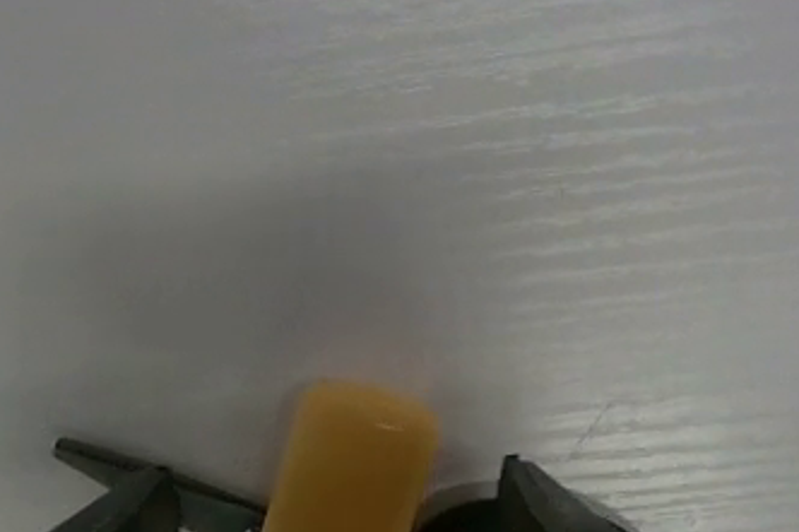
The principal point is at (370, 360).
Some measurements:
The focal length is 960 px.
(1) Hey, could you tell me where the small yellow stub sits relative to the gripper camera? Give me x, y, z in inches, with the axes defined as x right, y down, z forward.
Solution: (-0.1, 0.7, 6.2)
